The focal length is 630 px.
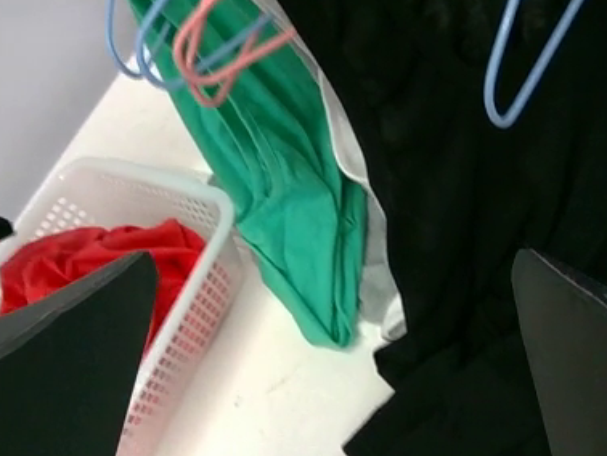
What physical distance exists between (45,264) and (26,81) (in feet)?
1.447

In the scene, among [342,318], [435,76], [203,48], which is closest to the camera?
[435,76]

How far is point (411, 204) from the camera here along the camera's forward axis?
41.7 centimetres

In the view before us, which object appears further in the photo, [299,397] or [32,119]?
[32,119]

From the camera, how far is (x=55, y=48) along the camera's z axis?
92.9 centimetres

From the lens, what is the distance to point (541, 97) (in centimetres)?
41.0

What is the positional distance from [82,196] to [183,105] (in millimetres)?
302

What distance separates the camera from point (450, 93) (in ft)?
1.234

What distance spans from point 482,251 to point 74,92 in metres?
0.738

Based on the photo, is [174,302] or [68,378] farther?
[174,302]

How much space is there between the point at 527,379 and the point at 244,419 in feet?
0.854

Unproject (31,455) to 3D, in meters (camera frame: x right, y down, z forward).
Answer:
(-0.040, 0.033, 0.096)

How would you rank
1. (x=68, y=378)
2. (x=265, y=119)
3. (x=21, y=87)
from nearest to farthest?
(x=68, y=378) < (x=265, y=119) < (x=21, y=87)

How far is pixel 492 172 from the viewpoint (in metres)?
0.426

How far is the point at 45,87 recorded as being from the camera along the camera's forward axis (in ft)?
3.056

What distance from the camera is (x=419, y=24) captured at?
0.344 m

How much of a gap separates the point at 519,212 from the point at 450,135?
9.5 cm

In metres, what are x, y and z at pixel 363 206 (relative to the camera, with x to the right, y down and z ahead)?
(0.055, -0.020, 0.568)

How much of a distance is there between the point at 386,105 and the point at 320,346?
0.922ft

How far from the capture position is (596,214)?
0.451 metres

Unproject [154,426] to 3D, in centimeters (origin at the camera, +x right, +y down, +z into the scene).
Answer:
(-13.3, 17.8, 58.0)

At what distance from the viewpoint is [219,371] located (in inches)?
24.18

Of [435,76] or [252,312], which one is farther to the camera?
[252,312]
